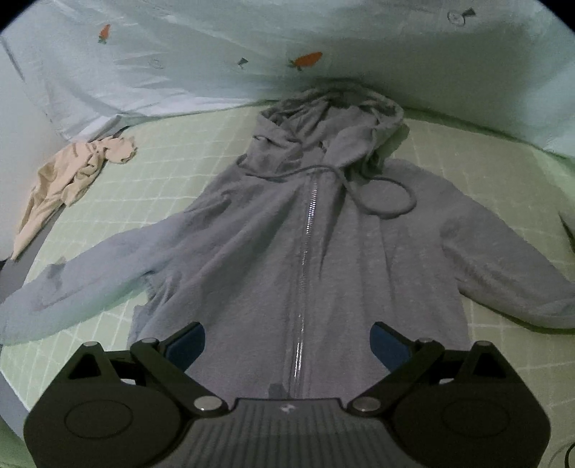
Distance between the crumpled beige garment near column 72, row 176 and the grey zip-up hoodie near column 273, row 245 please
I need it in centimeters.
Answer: Around 48.5cm.
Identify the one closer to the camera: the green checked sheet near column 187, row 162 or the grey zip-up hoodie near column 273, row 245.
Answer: That's the grey zip-up hoodie.
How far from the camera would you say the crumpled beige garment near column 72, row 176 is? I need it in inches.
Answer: Approximately 16.2in.
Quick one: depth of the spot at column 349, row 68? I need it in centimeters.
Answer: Depth: 35.4cm.
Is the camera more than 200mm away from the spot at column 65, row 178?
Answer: Yep.
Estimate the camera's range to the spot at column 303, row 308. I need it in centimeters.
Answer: Estimated at 24.1cm.
